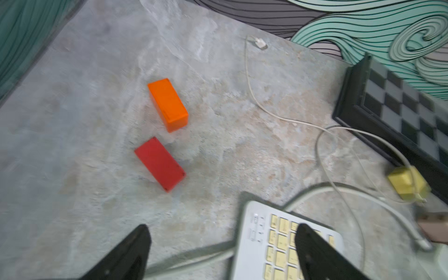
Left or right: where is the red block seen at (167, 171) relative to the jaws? Left
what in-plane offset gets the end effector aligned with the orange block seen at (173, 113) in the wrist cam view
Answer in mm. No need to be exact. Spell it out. Left sixty millimetres, up thirty millimetres
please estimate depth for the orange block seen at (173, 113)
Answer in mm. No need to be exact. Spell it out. One hundred ninety-six millimetres
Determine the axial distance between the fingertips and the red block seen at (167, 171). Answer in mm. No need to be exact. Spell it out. Eighty-seven millimetres
